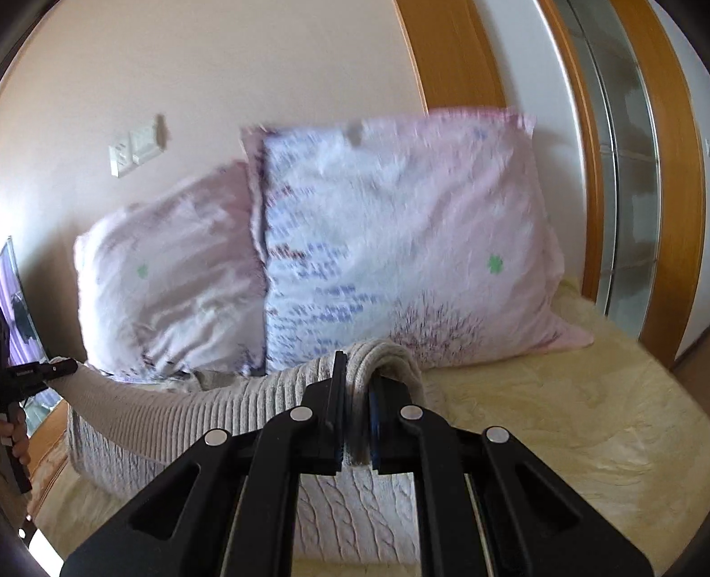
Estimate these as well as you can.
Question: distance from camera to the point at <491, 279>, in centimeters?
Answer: about 28.6 cm

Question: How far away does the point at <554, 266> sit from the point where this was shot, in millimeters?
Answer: about 326 mm

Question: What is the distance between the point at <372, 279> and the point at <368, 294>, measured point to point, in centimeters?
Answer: about 1.7 cm

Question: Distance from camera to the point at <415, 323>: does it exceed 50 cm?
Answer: nope

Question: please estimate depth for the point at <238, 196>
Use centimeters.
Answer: about 36.8 cm

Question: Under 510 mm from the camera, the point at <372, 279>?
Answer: yep

